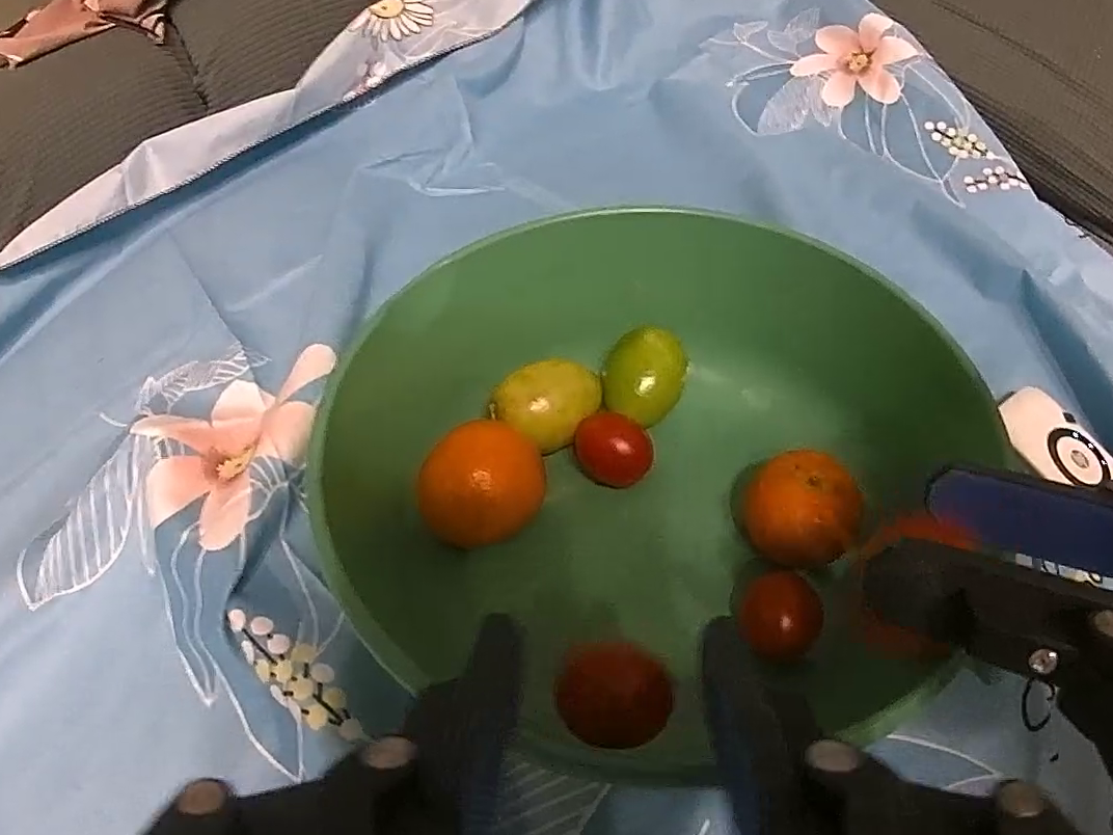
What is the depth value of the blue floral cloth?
7.5 inches.

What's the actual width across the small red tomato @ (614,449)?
1.2 inches.

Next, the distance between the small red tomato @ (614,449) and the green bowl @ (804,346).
3.5 inches.

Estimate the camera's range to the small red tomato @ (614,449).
9.3 inches.

